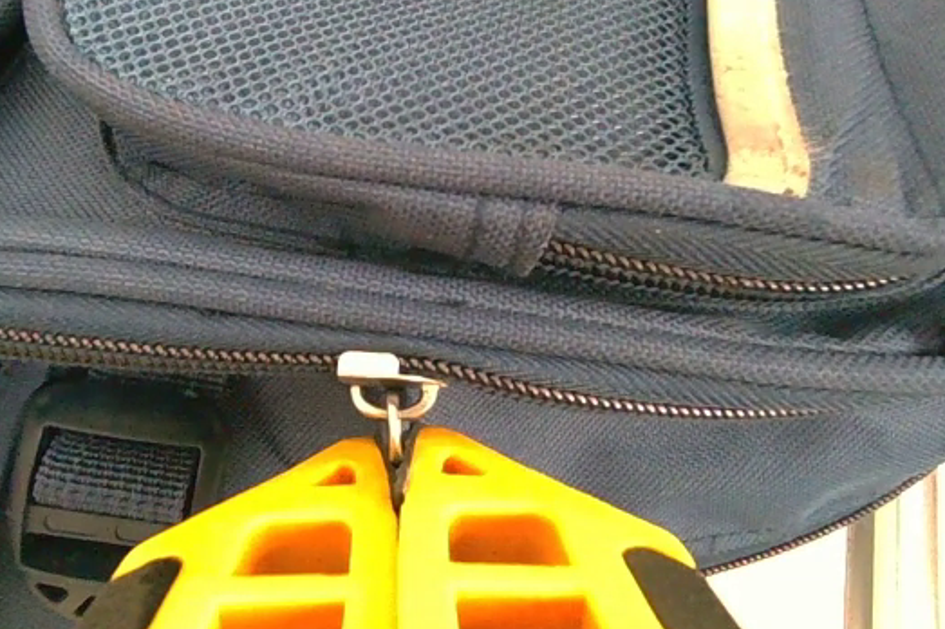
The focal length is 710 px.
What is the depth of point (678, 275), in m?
0.083
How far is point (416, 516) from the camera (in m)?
0.069
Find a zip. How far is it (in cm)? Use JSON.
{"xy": [4, 342], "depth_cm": 8.7}
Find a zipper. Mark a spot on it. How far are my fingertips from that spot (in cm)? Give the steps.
Where the fingertips would meet: at (394, 467), depth ≈ 9.4 cm
Zipper: at (566, 259), depth ≈ 8.3 cm
Forward = object depth - fingertip depth = 8.3 - 9.4 = -1.1 cm
Right of the fingertips ≈ 2.0 cm
Down from the fingertips ≈ -2.8 cm
Distance = √(forward² + right² + down²) = √((-1.1)² + 2.0² + (-2.8)²) = 3.6 cm
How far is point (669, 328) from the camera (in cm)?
8.6
